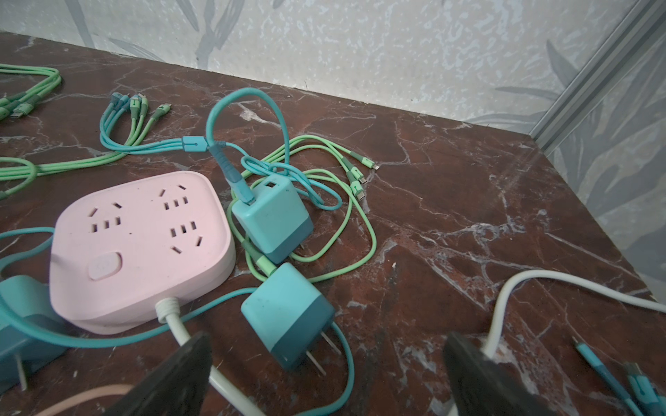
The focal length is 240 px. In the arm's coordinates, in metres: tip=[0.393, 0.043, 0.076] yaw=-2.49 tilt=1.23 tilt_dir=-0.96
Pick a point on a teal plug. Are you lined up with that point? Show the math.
Teal plug: pixel (288, 312)
Spot straight below the gripper: (309, 378)
Offset right in the image ≈ -0.016 m
Offset up in the image ≈ 0.025 m
Image right, in the arm's axes = (cos(yaw), sin(yaw)) = (cos(-2.49), sin(-2.49)) = (-0.795, -0.606)
Image up, in the arm's axes = (-sin(yaw), cos(yaw)) = (0.606, -0.795)
Move = offset right × image right + offset up × image up = -0.016 × (-0.795, -0.606) + 0.025 × (0.606, -0.795) = (0.028, -0.010) m
New position = tip + move = (0.393, 0.043) + (0.028, -0.010) = (0.421, 0.033) m
Distance to move = √(0.028² + (-0.010)²) = 0.030 m
Lined up (within 0.02 m)? 0.030 ≥ 0.02, so no
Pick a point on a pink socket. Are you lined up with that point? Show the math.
Pink socket: pixel (140, 249)
Spot straight below the gripper: (309, 378)
Offset right in the image ≈ -0.112 m
Offset up in the image ≈ 0.058 m
Image right, in the arm's axes = (cos(yaw), sin(yaw)) = (cos(-2.49), sin(-2.49)) = (-0.795, -0.606)
Image up, in the arm's axes = (-sin(yaw), cos(yaw)) = (0.606, -0.795)
Move = offset right × image right + offset up × image up = -0.112 × (-0.795, -0.606) + 0.058 × (0.606, -0.795) = (0.124, 0.022) m
New position = tip + move = (0.393, 0.043) + (0.124, 0.022) = (0.517, 0.065) m
Distance to move = √(0.124² + 0.022²) = 0.126 m
Lined up (within 0.02 m)? 0.126 ≥ 0.02, so no
